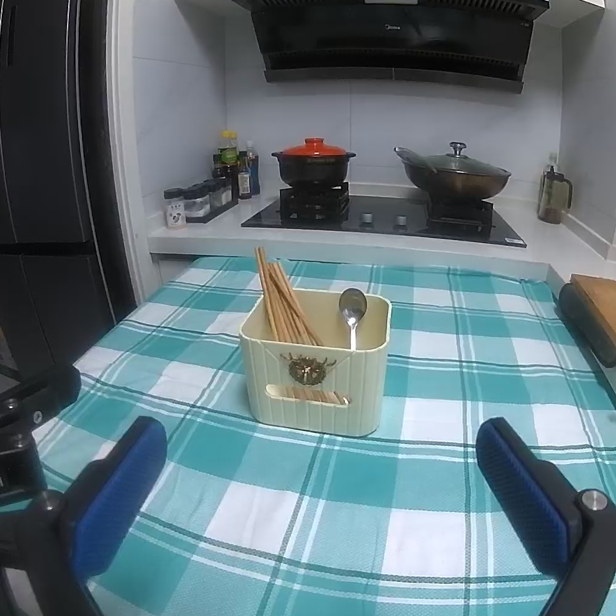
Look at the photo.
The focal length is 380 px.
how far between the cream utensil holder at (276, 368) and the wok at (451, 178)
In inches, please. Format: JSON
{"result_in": 29.6}
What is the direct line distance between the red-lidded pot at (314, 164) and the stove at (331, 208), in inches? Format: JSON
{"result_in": 5.5}
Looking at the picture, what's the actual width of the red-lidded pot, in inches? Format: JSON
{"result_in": 7.9}
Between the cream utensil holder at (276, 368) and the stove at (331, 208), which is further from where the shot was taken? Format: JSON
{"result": "stove"}
